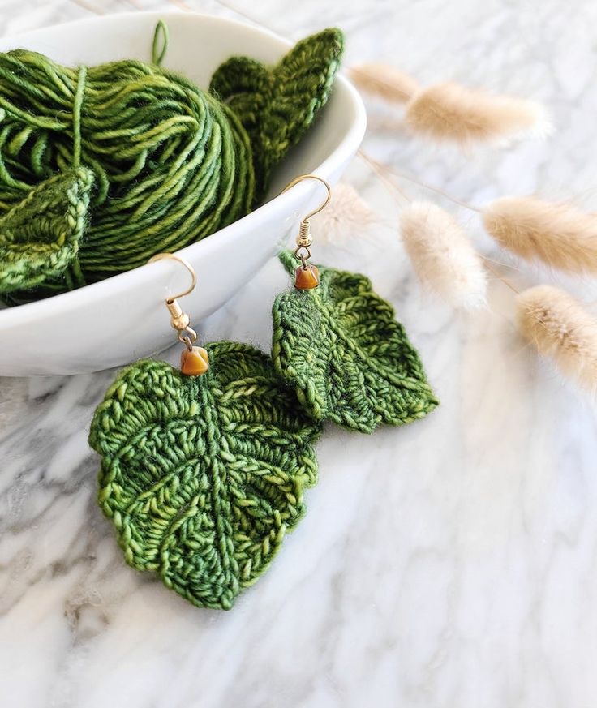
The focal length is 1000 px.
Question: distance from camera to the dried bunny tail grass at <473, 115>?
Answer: 28.2cm

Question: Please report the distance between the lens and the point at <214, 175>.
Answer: 22.1cm

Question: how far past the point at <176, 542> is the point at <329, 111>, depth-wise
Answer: 3.2cm

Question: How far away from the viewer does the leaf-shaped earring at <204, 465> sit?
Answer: 20.7cm

